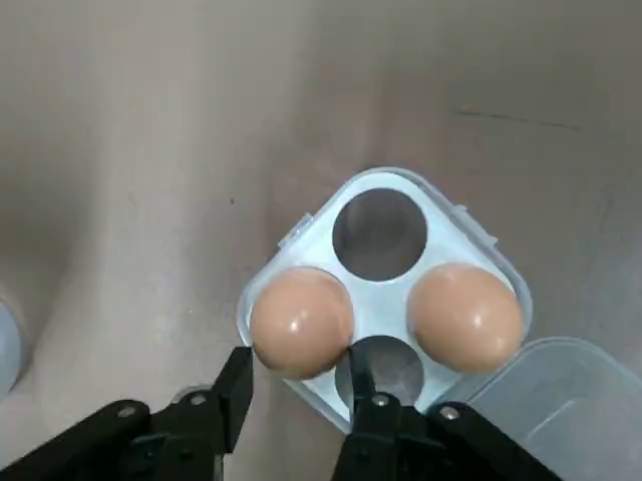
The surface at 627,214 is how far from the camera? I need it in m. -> Roughly 0.191 meters
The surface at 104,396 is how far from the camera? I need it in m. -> Roughly 0.216 meters
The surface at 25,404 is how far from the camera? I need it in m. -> Roughly 0.218 meters
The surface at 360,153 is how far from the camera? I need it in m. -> Roughly 0.189 meters
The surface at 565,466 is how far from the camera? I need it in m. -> Roughly 0.217 meters
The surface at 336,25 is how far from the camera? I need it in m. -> Roughly 0.179 meters
